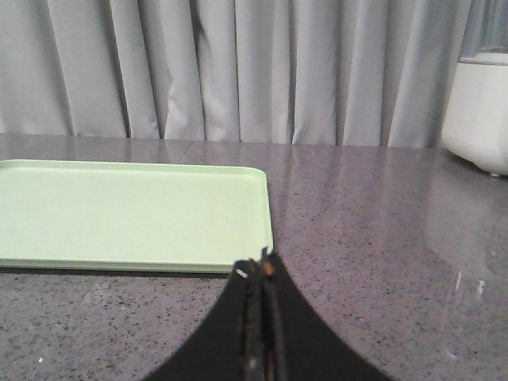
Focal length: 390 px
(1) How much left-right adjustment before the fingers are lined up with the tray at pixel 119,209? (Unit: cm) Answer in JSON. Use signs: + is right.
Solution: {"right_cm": -14.9}
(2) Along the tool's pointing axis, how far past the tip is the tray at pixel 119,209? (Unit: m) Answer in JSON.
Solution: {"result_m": 0.291}
